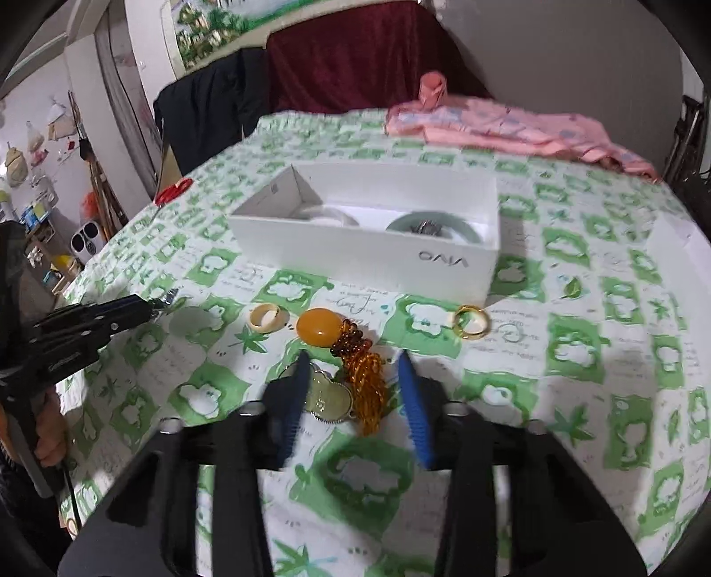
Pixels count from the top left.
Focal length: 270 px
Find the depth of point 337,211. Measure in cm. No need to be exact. 23
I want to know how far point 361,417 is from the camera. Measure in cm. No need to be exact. 11
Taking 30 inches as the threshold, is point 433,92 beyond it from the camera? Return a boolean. false
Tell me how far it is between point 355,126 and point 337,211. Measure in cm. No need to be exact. 32
